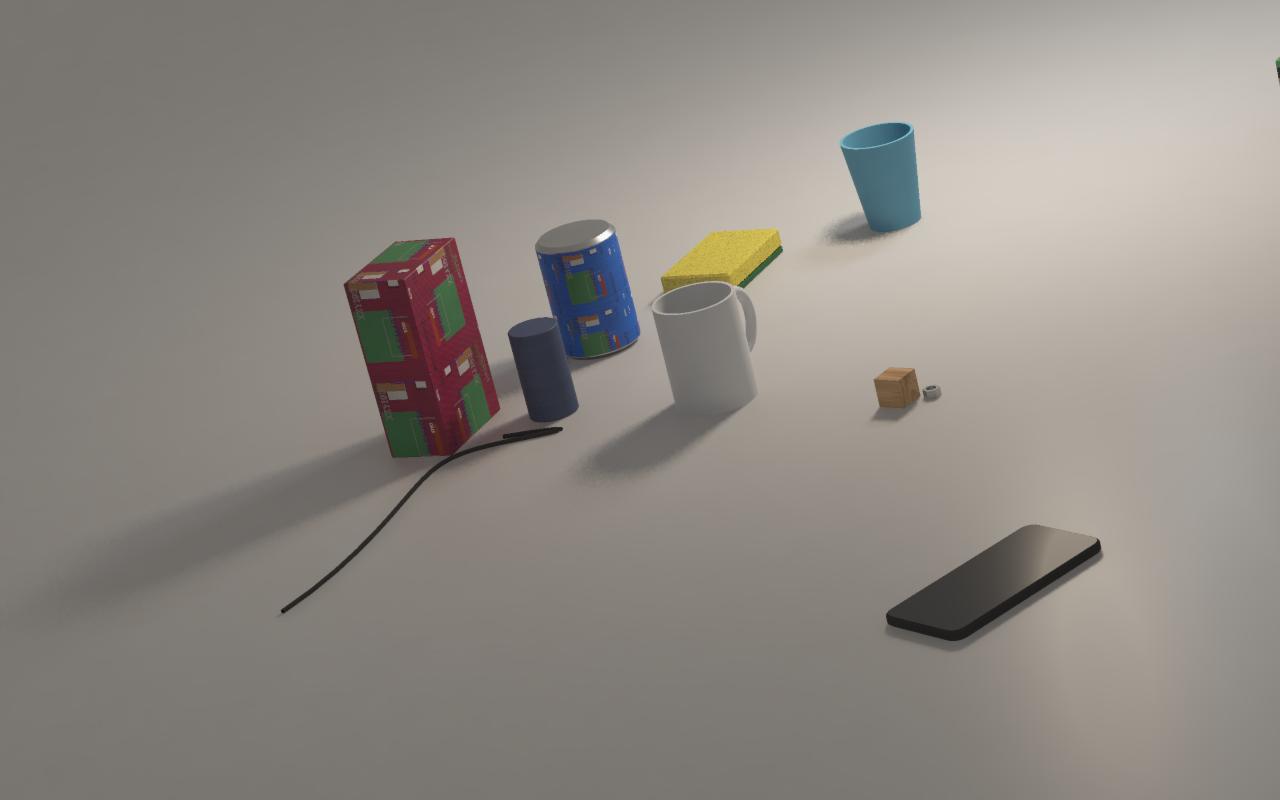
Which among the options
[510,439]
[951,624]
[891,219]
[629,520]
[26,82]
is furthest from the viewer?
[26,82]

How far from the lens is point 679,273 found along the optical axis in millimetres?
3283

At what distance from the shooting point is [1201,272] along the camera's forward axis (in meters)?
3.04

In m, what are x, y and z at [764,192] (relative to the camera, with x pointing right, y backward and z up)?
(0.124, -3.525, 0.206)

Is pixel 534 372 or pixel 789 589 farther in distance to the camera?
pixel 534 372

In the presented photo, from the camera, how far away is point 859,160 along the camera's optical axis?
3.30 meters

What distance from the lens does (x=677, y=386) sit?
3.00 meters

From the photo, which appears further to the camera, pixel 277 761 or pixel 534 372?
pixel 534 372

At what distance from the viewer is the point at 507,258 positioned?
3.52 m

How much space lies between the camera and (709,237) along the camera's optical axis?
3.36 m

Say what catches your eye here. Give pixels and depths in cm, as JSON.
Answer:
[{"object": "cup", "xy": [884, 174], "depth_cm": 330.0}, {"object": "mug", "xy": [707, 346], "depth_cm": 297.7}]

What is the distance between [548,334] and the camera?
305.0 cm

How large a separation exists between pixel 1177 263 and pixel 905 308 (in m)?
0.24

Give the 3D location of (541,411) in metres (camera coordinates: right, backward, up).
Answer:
(-0.085, -3.072, -0.010)

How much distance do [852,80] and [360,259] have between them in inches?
22.83

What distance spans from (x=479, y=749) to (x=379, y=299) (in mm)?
615

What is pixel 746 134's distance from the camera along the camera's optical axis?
371.9 cm

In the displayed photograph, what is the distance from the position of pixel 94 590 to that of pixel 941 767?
91.4 centimetres
